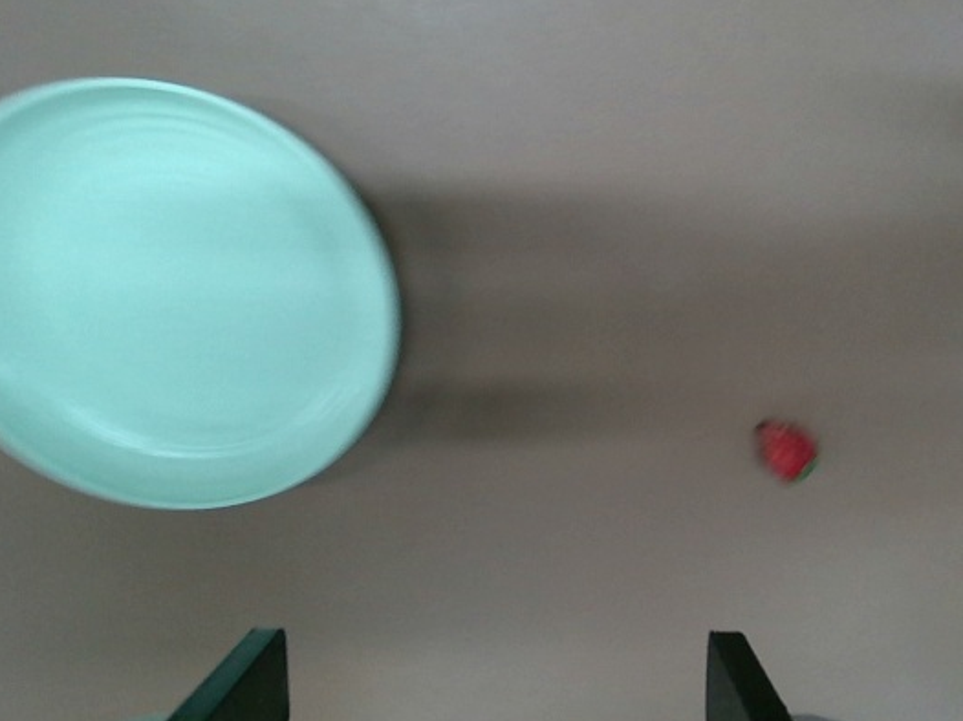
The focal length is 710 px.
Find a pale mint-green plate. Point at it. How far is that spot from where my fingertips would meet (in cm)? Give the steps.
Where the fingertips would meet: pixel (499, 645), depth ≈ 16.4 cm
Pale mint-green plate: pixel (178, 310), depth ≈ 33.3 cm
Forward = object depth - fingertip depth = 33.3 - 16.4 = 16.9 cm
Right of the fingertips ≈ -16.2 cm
Down from the fingertips ≈ -9.4 cm
Total distance = sqrt(forward^2 + right^2 + down^2) = sqrt(16.9^2 + (-16.2)^2 + (-9.4)^2) = 25.2 cm
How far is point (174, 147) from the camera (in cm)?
30.7
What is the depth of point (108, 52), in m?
0.295
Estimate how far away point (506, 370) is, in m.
0.374
